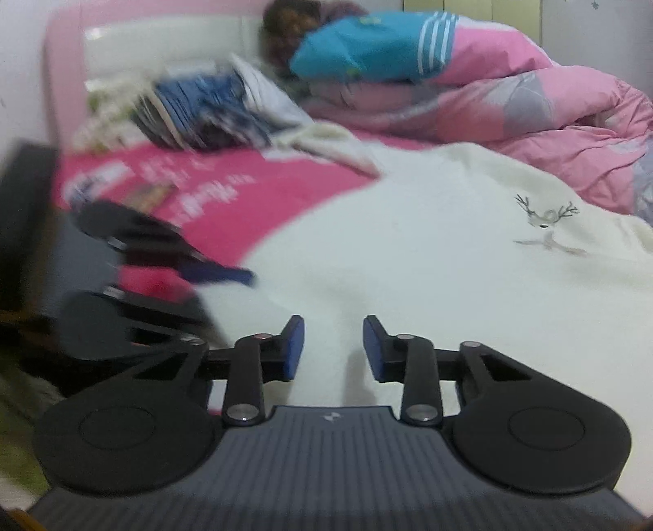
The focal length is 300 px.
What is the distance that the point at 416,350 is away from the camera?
3.40 inches

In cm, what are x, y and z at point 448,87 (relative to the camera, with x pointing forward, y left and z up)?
(54.3, -25.3, 36.3)

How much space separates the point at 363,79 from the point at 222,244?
54.1cm

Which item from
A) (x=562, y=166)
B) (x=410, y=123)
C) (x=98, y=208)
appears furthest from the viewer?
(x=410, y=123)

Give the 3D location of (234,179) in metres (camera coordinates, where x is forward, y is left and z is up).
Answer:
(0.456, 0.155, 0.123)

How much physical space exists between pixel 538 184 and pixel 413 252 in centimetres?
28.7

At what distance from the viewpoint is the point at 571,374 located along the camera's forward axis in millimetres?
159

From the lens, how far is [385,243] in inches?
11.46

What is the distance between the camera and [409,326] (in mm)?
207

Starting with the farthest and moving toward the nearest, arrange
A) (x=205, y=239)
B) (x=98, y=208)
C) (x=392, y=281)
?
(x=205, y=239), (x=392, y=281), (x=98, y=208)

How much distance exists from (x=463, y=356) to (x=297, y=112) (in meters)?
0.749

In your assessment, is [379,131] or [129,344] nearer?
[129,344]

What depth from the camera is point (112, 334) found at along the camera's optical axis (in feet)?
0.343

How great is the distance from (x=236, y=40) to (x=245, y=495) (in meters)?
1.265

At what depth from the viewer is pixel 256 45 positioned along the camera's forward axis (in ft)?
3.175

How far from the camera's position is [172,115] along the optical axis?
55.9 cm

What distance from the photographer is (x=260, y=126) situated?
0.588 metres

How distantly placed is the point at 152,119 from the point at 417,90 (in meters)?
0.618

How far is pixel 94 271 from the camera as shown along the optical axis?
4.62 inches

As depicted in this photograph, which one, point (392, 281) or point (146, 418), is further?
point (392, 281)

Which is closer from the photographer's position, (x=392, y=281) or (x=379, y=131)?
(x=392, y=281)

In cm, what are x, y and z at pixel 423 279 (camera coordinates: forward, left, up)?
(25.1, -8.0, -2.0)

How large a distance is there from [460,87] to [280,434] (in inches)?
27.12
